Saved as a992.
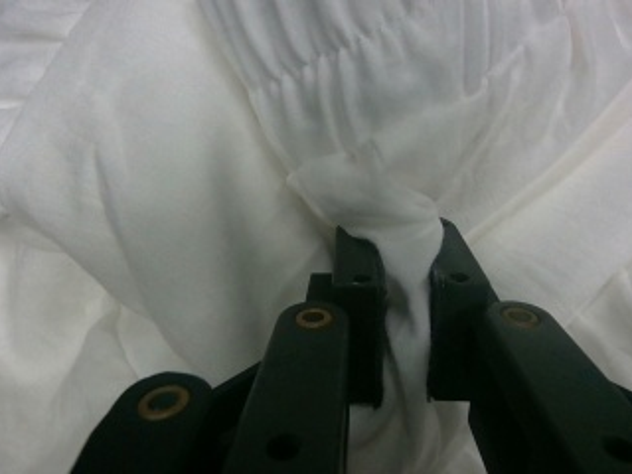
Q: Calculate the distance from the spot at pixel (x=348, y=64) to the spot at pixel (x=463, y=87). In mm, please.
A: ~36mm
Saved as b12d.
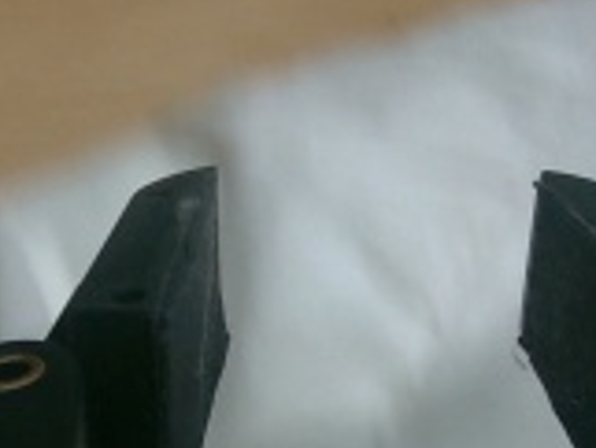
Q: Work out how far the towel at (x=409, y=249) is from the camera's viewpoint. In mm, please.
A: ~275mm
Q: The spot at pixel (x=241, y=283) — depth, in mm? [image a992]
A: ~120mm
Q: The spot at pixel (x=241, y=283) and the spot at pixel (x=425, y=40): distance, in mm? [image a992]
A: ~90mm
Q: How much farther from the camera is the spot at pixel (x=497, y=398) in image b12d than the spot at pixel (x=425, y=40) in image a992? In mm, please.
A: 118mm
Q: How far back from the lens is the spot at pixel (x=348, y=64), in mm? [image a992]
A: ~129mm
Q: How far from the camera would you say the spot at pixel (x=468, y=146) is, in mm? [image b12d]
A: ~326mm
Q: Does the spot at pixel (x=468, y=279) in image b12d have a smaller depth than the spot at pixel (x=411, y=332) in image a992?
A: No
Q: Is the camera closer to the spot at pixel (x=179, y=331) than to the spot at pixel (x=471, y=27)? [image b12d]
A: Yes
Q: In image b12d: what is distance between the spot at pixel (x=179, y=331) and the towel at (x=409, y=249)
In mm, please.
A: ~202mm
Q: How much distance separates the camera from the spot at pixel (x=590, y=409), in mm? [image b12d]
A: ~83mm
